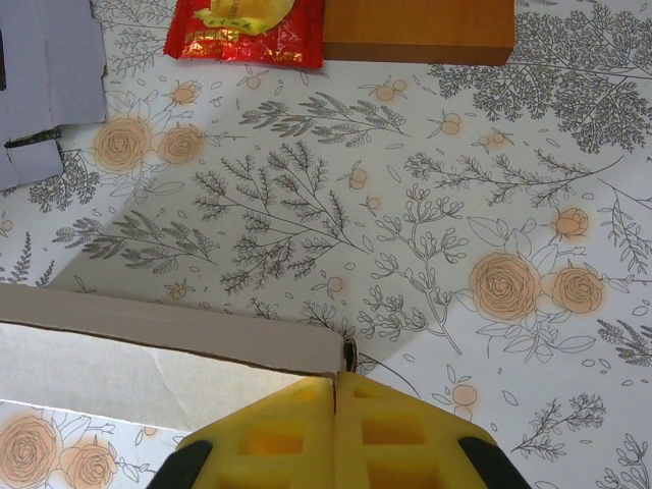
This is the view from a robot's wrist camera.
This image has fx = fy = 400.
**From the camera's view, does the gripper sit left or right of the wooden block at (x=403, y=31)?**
left

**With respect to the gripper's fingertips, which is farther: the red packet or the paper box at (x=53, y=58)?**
the paper box

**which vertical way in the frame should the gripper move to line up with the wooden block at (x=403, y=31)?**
up

